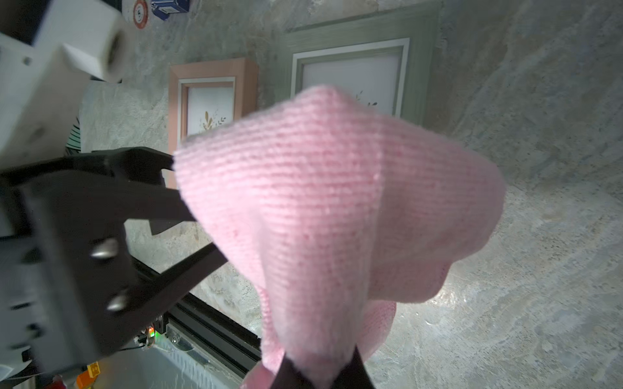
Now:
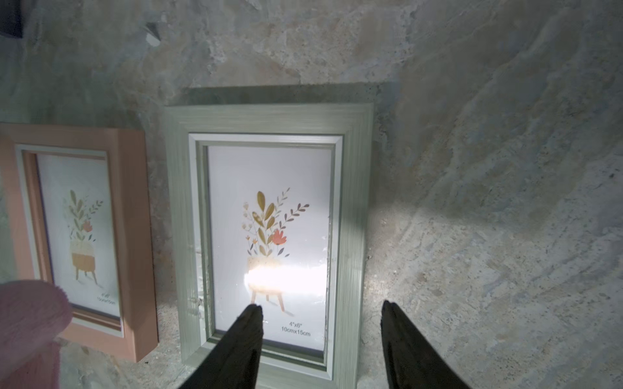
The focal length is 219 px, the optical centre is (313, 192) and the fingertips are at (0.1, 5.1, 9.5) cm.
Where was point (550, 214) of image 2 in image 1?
[604, 93]
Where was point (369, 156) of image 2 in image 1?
[430, 53]
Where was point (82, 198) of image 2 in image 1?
[212, 116]
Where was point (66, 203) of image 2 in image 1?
[201, 121]
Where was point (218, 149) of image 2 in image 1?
[311, 66]
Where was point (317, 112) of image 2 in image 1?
[391, 21]
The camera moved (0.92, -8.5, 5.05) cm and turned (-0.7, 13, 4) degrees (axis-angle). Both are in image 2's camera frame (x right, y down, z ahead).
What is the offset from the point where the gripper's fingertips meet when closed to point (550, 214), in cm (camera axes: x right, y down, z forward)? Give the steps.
Same point in image 1: (604, 93)
Lens distortion: small
With the camera's turn undone = (604, 93) rotated by (0.7, -13, -4) degrees = (493, 97)
Disparity in y = 97 − 214 = -117 px
Pixels from centre = 97 − 192 = -95 px
Depth = (focal length × move down − pixels from centre × move ahead) / disparity = (219 × (-8.5) − (-95) × 5.05) / (-117) = (-1861.5 − (-479.75)) / (-117) = -1381.75 / (-117) = 11.8 cm
Right of the camera = (x − centre x) × depth / focal length = (550 − 313) × 11.8 / 219 = 12.8 cm
Down from the camera = (y − centre y) × depth / focal length = (214 − 192) × 11.8 / 219 = 1.2 cm
From the fingertips = (right, down, depth) − fingertips = (12.8, 1.2, 11.8) − (0.1, 5.1, 9.5) = (12.7, -3.9, 2.3) cm
Between the fingers? no
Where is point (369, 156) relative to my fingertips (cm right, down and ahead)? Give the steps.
Same point in image 1: (430, 53)
Lens distortion: small, but non-square pixels can throw off triangulation
Estimated depth ≈ 13.0 cm
Right of the camera = (x − centre x) × depth / focal length = (369 − 313) × 13.0 / 219 = 3.3 cm
Down from the camera = (y − centre y) × depth / focal length = (156 − 192) × 13.0 / 219 = -2.1 cm
From the fingertips = (right, down, depth) − fingertips = (3.3, -2.1, 13.0) − (0.1, 5.1, 9.5) = (3.2, -7.2, 3.5) cm
Between the fingers? no
